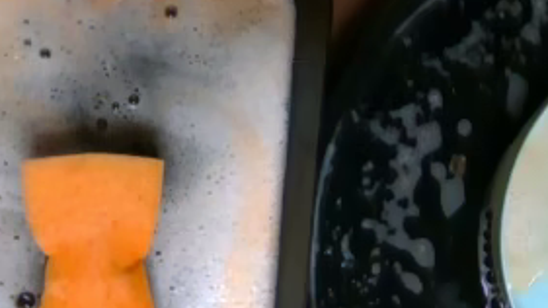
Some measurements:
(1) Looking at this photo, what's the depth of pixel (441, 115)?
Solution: 309 mm
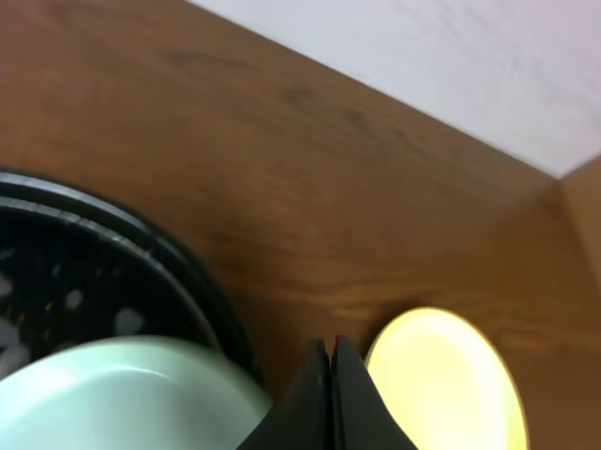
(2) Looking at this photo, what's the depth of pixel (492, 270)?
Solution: 517 mm
